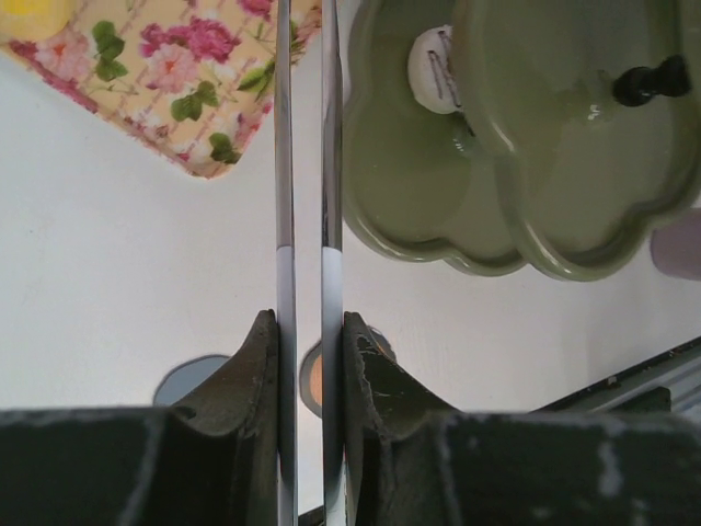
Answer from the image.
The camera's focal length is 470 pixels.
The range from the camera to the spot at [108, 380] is 31.3 cm.
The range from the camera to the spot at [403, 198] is 40.9 cm.
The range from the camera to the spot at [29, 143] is 27.9 cm.
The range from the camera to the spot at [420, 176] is 41.6 cm.
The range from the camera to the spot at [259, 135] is 34.8 cm.
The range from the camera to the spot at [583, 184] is 31.8 cm.
